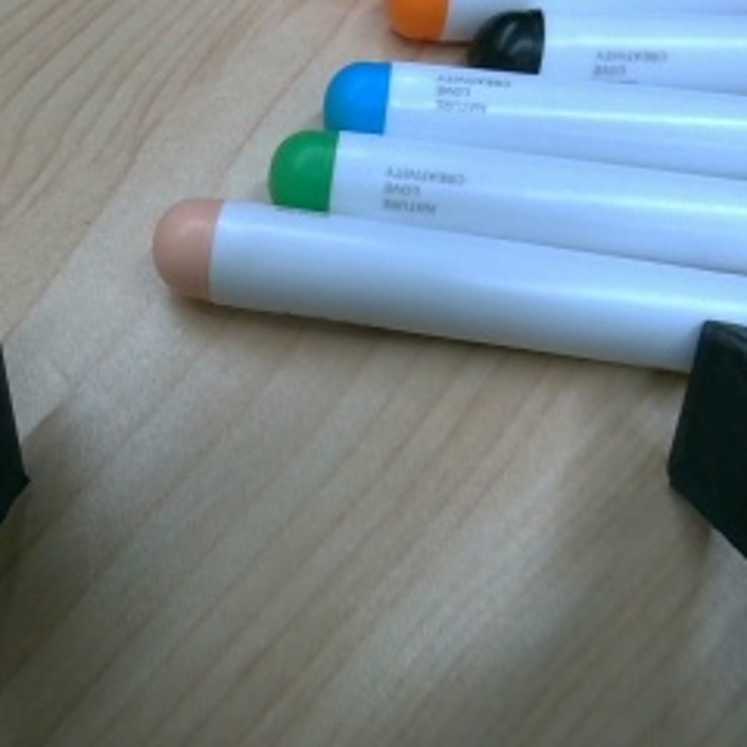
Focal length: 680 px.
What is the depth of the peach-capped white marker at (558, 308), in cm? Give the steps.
Physical size ≈ 1.4 cm
Edge pixels: (552, 353), (567, 251)
Size in pixels = √((567 − 552)² + (353 − 251)²) = 103 px
Depth = focal length × physical size / size in pixels = 680 × 1.4 / 103 = 9.2 cm
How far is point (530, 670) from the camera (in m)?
0.087
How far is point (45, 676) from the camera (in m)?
0.085
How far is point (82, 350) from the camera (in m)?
0.102
